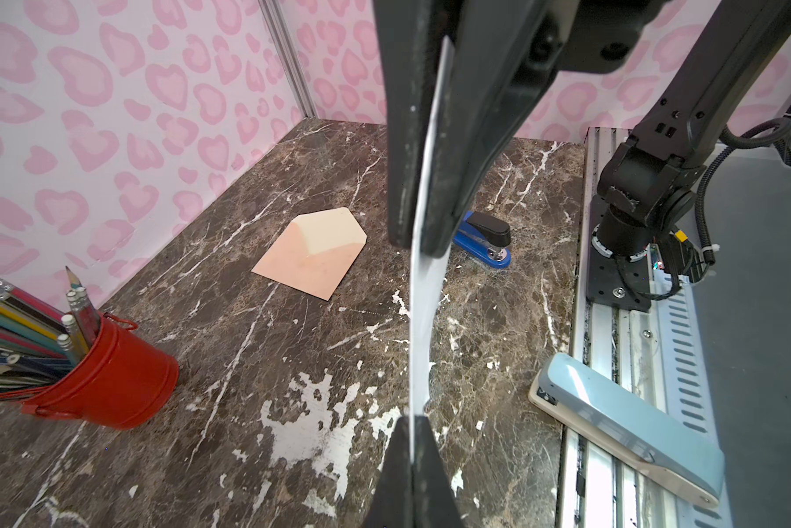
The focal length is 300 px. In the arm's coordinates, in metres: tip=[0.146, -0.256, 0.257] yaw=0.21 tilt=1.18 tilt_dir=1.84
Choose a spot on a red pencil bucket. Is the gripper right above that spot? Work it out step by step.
Red pencil bucket: pixel (109, 379)
Going straight down, the gripper lands at: (441, 502)
Error right in the picture ≈ -0.347 m
Error up in the picture ≈ 0.099 m
Picture right, in the arm's axes = (cos(yaw), sin(yaw)) = (cos(0.21), sin(0.21)) = (0.978, 0.208)
Picture up, in the arm's axes = (-sin(yaw), cos(yaw)) = (-0.208, 0.978)
Move = error right × picture right + error up × picture up = -0.347 × (0.978, 0.208) + 0.099 × (-0.208, 0.978) = (-0.360, 0.025) m
Goal = tip + move = (0.146, -0.256) + (-0.360, 0.025) = (-0.214, -0.231) m
Length of the move = √((-0.360)² + 0.025²) = 0.361 m
Lined up (within 0.02 m)? 0.361 ≥ 0.02, so no
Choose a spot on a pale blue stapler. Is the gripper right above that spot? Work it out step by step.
Pale blue stapler: pixel (629, 425)
Going straight down, the gripper lands at: (441, 502)
Error right in the picture ≈ 0.166 m
Error up in the picture ≈ 0.042 m
Picture right, in the arm's axes = (cos(yaw), sin(yaw)) = (cos(0.21), sin(0.21)) = (0.978, 0.208)
Picture up, in the arm's axes = (-sin(yaw), cos(yaw)) = (-0.208, 0.978)
Move = error right × picture right + error up × picture up = 0.166 × (0.978, 0.208) + 0.042 × (-0.208, 0.978) = (0.154, 0.076) m
Goal = tip + move = (0.146, -0.256) + (0.154, 0.076) = (0.300, -0.180) m
Length of the move = √(0.154² + 0.076²) = 0.172 m
Lined up (within 0.02 m)? 0.172 ≥ 0.02, so no
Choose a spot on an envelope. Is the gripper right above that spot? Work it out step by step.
Envelope: pixel (310, 251)
Going straight down, the gripper lands at: (441, 502)
Error right in the picture ≈ -0.197 m
Error up in the picture ≈ 0.321 m
Picture right, in the arm's axes = (cos(yaw), sin(yaw)) = (cos(0.21), sin(0.21)) = (0.978, 0.208)
Picture up, in the arm's axes = (-sin(yaw), cos(yaw)) = (-0.208, 0.978)
Move = error right × picture right + error up × picture up = -0.197 × (0.978, 0.208) + 0.321 × (-0.208, 0.978) = (-0.259, 0.273) m
Goal = tip + move = (0.146, -0.256) + (-0.259, 0.273) = (-0.113, 0.017) m
Length of the move = √((-0.259)² + 0.273²) = 0.376 m
Lined up (within 0.02 m)? 0.376 ≥ 0.02, so no
